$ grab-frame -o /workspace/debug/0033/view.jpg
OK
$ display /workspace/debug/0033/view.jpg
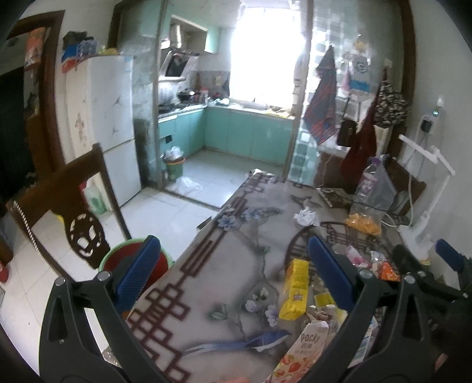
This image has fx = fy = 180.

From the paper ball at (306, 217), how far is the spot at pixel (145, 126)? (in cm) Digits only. 173.6
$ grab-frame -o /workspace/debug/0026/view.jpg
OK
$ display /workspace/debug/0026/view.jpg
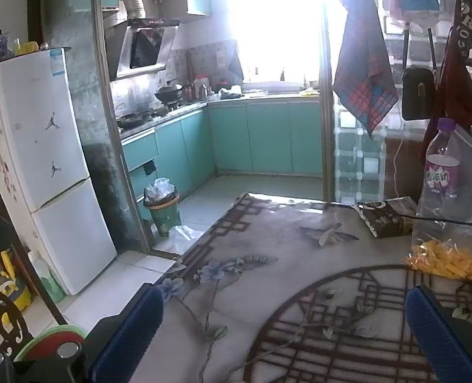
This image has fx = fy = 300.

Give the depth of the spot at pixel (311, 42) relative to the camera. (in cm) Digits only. 267.4
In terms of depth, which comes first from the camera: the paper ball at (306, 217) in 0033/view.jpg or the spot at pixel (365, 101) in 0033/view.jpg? paper ball at (306, 217) in 0033/view.jpg
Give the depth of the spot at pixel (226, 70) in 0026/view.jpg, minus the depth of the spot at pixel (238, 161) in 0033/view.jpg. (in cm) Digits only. 42.4
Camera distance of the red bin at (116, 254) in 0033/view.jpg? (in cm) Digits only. 48.1
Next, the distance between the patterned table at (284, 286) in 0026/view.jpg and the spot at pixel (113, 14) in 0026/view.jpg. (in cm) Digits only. 254.8
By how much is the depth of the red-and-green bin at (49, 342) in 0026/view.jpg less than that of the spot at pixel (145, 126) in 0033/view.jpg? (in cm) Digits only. 109.9
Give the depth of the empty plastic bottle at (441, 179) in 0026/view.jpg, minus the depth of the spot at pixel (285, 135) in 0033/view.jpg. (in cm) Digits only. -213.1
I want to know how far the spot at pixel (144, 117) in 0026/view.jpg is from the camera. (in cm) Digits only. 227.7
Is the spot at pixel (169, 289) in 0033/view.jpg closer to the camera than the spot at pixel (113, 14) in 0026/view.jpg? Yes
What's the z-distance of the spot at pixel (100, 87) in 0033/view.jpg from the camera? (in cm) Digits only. 99.7
